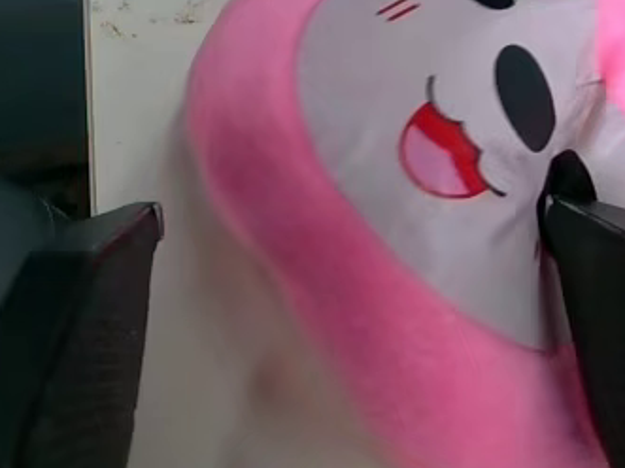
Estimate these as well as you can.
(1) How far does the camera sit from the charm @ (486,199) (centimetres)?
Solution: Somewhere near 9.4 cm.
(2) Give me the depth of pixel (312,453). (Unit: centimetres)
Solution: Approximately 12.0 cm.
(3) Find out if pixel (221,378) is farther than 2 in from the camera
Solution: Yes
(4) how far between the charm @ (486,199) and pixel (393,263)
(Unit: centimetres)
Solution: Somewhere around 1.4 cm.
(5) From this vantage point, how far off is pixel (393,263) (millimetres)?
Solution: The camera is 93 mm from pixel (393,263).
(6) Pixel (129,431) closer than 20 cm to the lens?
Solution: Yes
